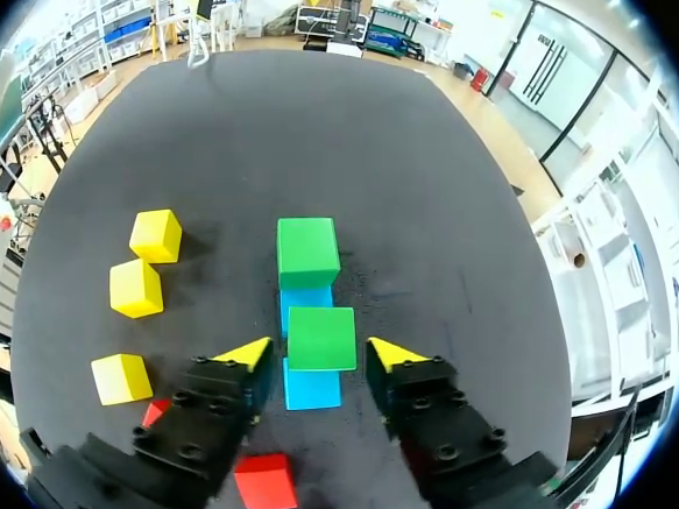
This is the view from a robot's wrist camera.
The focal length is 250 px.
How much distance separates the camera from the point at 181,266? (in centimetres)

15.8 centimetres.

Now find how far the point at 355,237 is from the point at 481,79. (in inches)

181.8 inches.

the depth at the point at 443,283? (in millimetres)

199 millimetres.

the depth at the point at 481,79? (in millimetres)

2839 millimetres.

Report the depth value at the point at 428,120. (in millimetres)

332 millimetres.

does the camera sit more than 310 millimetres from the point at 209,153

No.

